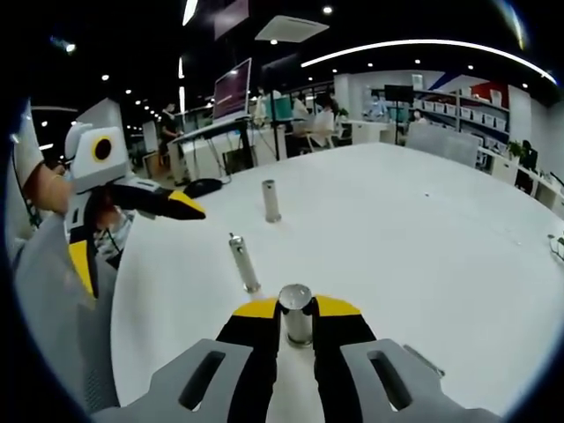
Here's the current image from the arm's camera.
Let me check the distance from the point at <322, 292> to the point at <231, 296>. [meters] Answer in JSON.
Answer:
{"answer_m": 0.094}
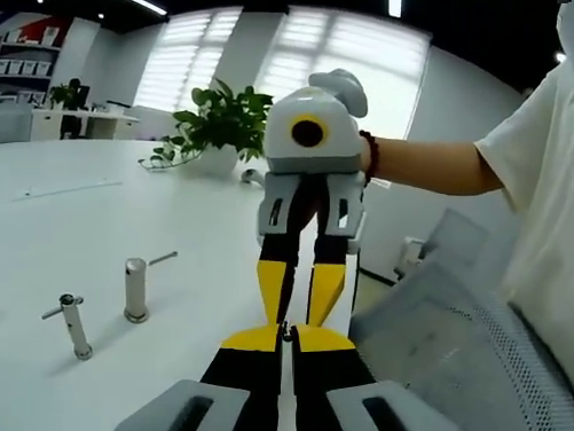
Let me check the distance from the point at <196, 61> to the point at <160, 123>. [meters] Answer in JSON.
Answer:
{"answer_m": 1.029}
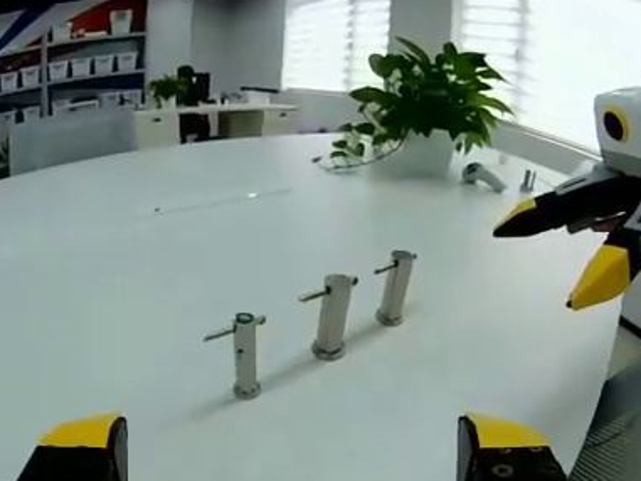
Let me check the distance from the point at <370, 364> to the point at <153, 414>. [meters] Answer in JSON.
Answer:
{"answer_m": 0.162}
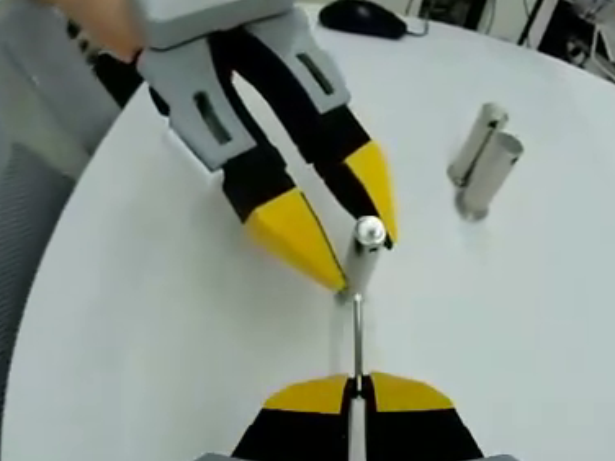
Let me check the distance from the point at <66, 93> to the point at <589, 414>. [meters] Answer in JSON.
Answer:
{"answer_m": 0.461}
